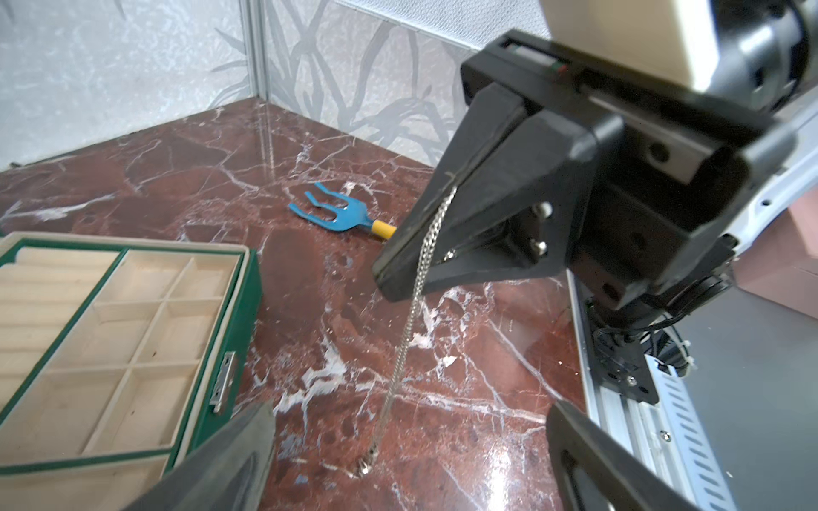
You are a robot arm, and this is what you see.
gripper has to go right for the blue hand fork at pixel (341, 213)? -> nope
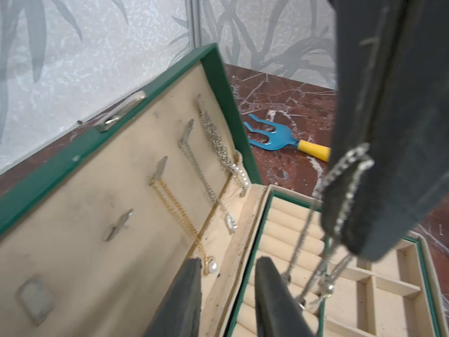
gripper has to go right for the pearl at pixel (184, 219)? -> nope
